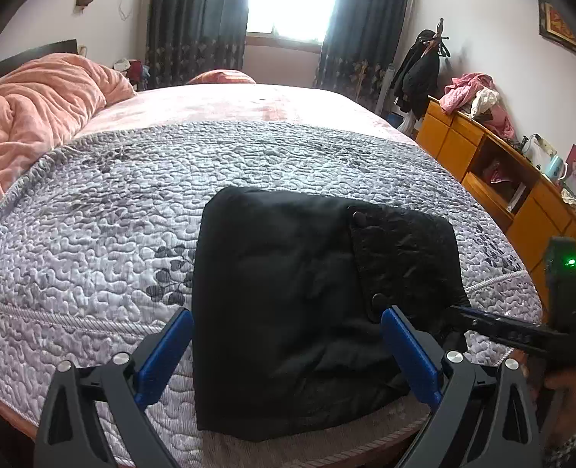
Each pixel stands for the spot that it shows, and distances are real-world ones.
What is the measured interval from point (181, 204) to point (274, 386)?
311 millimetres

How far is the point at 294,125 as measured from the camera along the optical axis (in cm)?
69.5

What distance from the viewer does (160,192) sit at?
0.370m

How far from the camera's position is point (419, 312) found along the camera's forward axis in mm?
200

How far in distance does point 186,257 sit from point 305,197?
0.560ft

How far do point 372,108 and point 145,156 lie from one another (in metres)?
4.044

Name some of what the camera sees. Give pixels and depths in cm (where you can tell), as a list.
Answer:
- pants (287,306): 18.2 cm
- quilt (95,248): 26.9 cm
- pink blanket (31,106)
- orange cabinet (517,194)
- curtained window (287,10)

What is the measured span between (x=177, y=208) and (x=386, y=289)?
1.055 ft

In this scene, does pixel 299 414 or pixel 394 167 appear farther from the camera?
pixel 394 167

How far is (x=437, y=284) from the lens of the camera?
0.218 meters

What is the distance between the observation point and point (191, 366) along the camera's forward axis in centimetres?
20.5

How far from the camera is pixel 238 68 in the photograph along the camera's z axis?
2684mm

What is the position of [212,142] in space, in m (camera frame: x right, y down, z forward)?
(-0.188, -0.229, 0.535)

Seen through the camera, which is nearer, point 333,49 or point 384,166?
point 384,166

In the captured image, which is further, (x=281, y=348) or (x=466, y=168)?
(x=466, y=168)

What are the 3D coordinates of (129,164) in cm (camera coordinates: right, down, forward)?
(-35.3, -15.8, 42.3)

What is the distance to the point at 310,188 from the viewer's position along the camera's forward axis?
44.1cm

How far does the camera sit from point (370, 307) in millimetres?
195
